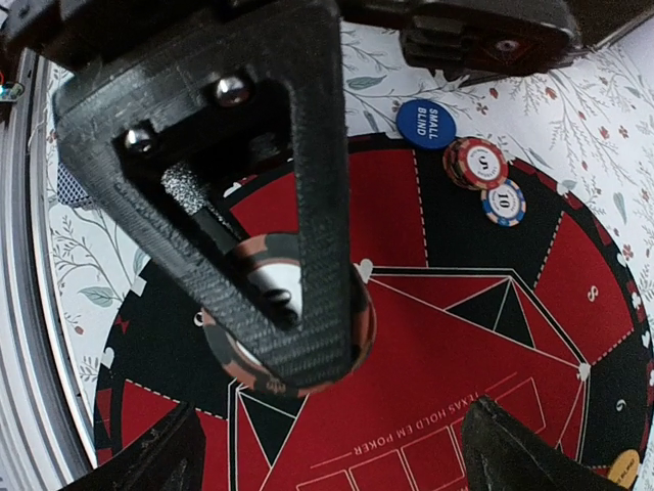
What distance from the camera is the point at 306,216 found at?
0.07 m

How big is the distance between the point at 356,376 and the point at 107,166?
19.2cm

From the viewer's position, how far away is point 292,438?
20.0 centimetres

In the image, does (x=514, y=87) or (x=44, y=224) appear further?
(x=514, y=87)

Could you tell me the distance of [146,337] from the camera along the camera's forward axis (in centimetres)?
20.9

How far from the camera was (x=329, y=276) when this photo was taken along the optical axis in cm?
6.8

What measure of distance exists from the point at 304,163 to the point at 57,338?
266mm

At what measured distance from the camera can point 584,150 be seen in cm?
26.4

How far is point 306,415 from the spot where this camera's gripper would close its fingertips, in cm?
12.6

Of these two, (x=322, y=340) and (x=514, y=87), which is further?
(x=514, y=87)

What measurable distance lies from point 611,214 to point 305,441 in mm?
324

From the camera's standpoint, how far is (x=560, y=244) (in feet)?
0.78

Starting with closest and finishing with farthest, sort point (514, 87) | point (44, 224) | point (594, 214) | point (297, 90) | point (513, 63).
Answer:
point (297, 90)
point (513, 63)
point (44, 224)
point (594, 214)
point (514, 87)

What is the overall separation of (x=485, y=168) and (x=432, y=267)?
79 mm

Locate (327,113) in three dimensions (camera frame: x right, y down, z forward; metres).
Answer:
(0.000, -0.024, 0.061)

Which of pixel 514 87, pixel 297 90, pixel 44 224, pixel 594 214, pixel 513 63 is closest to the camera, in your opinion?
pixel 297 90

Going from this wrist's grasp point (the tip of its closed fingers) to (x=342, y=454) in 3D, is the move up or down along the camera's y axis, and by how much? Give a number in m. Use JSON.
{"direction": "down", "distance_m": 0.085}

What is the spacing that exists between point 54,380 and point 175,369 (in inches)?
4.53

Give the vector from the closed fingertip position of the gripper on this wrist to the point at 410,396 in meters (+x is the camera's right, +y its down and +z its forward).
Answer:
(0.052, 0.048, 0.116)

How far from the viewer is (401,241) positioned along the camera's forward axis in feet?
0.76

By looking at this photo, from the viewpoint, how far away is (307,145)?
0.207 feet

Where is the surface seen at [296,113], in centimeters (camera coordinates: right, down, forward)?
(-0.6, -2.4, 6.1)

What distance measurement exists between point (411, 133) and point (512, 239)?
4.35 inches

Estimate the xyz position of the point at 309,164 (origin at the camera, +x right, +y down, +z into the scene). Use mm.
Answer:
(-4, -15, 64)

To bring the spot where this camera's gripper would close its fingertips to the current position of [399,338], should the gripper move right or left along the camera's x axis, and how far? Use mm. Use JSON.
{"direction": "right", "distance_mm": 44}

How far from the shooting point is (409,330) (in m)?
0.22

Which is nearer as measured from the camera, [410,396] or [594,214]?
[410,396]
